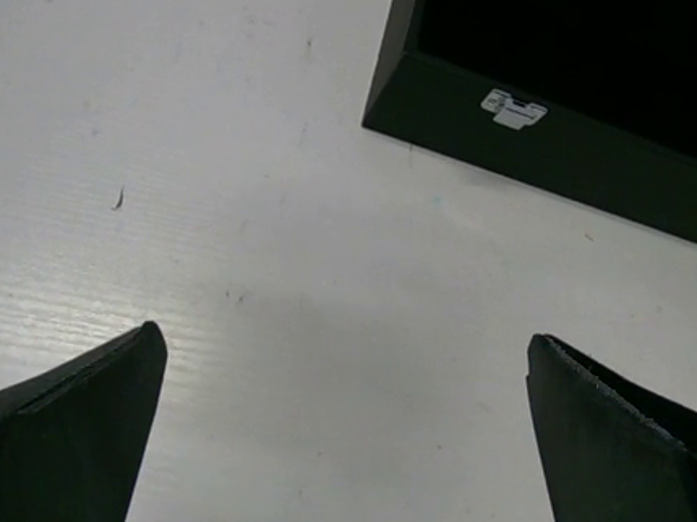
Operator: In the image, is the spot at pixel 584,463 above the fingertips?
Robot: No.
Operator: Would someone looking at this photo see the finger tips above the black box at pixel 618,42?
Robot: No.
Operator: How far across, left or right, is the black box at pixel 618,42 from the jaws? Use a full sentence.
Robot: In the left-right direction, the black box at pixel 618,42 is displaced from the claw by 15.7 centimetres to the right.
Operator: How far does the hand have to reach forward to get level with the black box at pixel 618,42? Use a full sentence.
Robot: Counting only the direction the gripper points, the black box at pixel 618,42 is ahead of the jaw tips by 27.8 centimetres.
